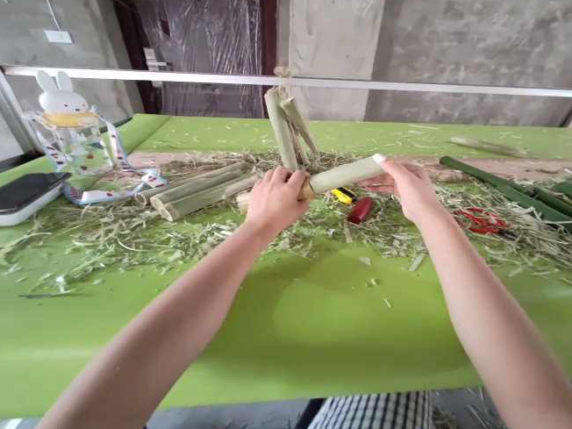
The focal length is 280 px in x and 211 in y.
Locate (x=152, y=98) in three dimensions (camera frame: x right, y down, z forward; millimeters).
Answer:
(-980, -1126, 1981)

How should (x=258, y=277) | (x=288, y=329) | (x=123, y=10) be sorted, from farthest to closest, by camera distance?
1. (x=123, y=10)
2. (x=258, y=277)
3. (x=288, y=329)

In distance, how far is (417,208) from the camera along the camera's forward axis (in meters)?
0.32

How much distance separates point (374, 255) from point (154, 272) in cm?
28.1

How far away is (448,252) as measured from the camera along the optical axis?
30.9 cm

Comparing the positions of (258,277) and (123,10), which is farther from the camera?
(123,10)

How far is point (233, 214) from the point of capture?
19.68 inches

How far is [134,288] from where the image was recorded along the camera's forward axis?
35.4cm

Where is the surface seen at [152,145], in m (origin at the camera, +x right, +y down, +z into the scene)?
(-0.412, -0.284, 0.867)

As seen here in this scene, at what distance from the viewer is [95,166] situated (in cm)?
64.4

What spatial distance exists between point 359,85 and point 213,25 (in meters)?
1.64

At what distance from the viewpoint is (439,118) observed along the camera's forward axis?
94.27 inches

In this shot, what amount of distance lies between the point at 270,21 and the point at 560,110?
298.9 centimetres

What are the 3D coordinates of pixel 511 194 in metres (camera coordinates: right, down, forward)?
(0.469, -0.053, 0.539)

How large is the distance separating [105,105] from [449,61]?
2605mm

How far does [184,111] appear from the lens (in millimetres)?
2123

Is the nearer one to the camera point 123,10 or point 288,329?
point 288,329

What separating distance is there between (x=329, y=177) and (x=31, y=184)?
53.4 cm

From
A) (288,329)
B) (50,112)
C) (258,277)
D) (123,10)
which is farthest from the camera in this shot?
(123,10)

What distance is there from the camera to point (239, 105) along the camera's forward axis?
6.701 ft

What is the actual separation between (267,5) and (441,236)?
212.1 cm

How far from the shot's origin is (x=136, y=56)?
68.01 inches
